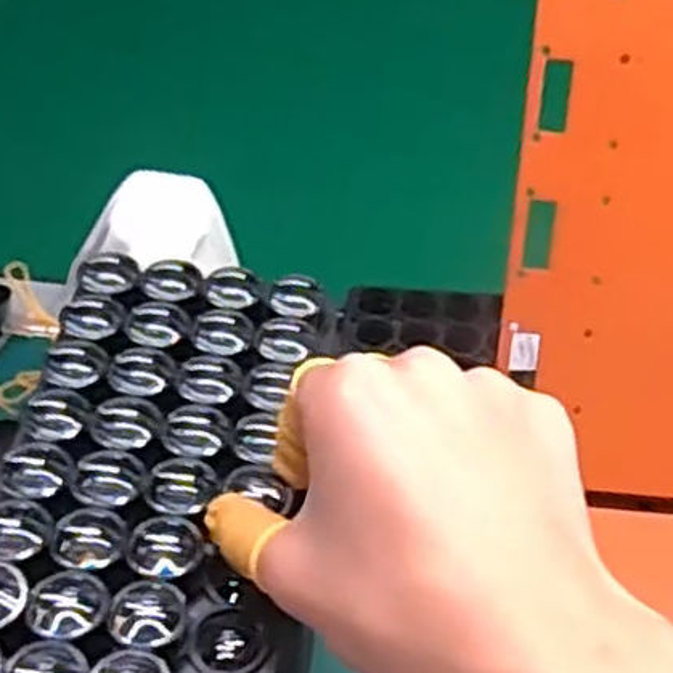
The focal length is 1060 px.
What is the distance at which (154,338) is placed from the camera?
15.36 inches

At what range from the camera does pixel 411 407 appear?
0.269m

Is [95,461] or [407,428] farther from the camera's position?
[95,461]

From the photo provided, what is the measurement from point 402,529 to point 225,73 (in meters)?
0.733

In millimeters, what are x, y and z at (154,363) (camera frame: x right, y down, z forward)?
(-63, 11, 381)

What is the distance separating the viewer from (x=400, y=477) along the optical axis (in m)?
0.258

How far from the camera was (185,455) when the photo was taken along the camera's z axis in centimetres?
35.6

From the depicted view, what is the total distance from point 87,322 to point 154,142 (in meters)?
0.577

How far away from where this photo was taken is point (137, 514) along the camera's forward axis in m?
0.339

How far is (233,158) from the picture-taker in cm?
93.8

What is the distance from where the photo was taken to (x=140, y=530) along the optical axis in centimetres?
33.5

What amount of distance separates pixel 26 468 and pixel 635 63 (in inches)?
11.99

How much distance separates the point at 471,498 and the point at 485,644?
3.8cm

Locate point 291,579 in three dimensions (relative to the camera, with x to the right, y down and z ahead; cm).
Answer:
(-1.2, 6.4, 27.6)

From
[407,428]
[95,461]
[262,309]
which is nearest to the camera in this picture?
[407,428]

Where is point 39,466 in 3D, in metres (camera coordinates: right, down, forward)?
(-0.095, 0.043, 0.347)

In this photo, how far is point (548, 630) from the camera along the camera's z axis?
23.4 cm

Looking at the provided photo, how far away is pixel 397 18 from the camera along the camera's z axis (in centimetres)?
87.7

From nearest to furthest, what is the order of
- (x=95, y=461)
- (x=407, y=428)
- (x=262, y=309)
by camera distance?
(x=407, y=428) < (x=95, y=461) < (x=262, y=309)

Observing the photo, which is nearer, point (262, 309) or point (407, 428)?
point (407, 428)

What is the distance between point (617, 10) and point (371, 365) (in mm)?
263

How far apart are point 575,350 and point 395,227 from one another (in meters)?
0.429
